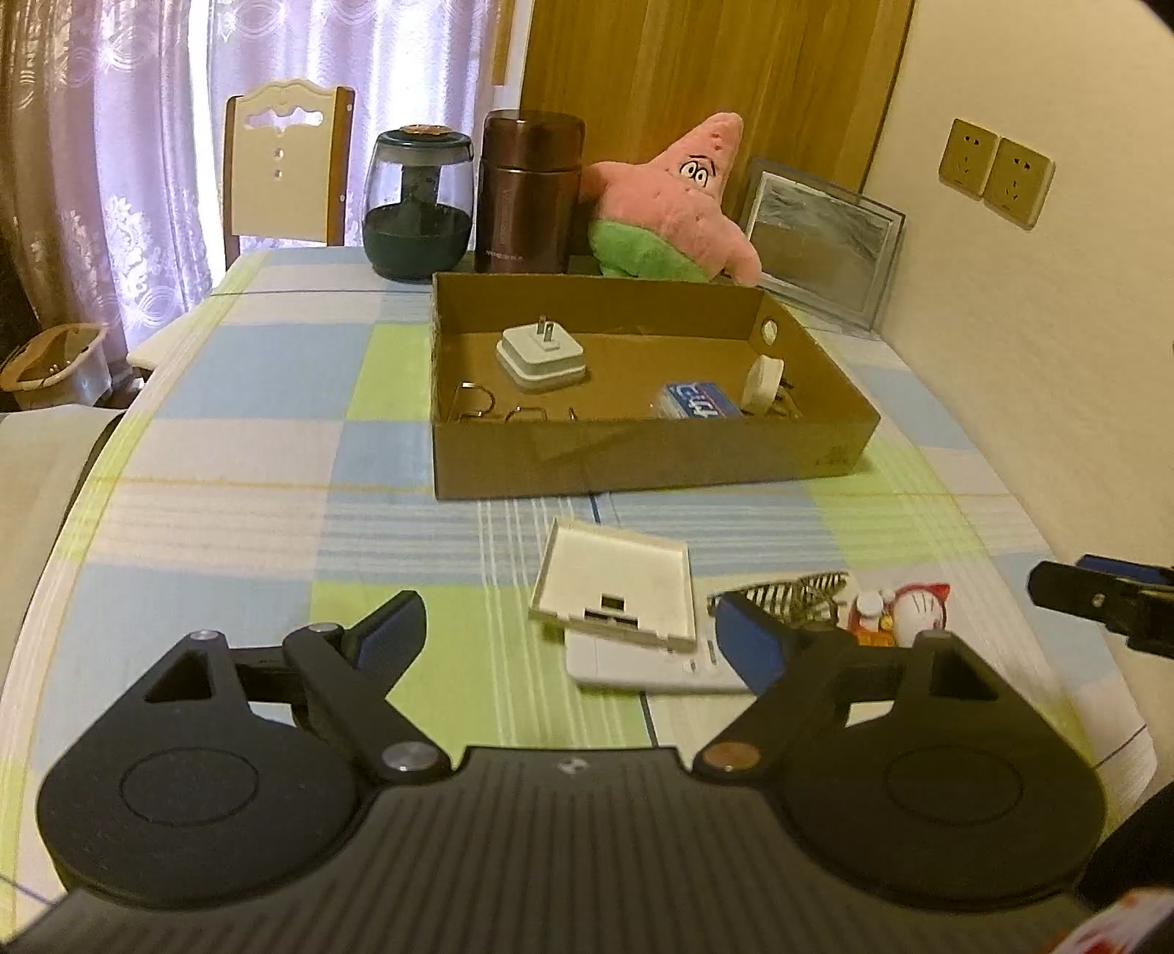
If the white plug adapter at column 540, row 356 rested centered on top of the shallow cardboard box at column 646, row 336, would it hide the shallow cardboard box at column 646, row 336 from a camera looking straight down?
no
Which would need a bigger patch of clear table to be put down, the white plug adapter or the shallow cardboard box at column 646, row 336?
the shallow cardboard box
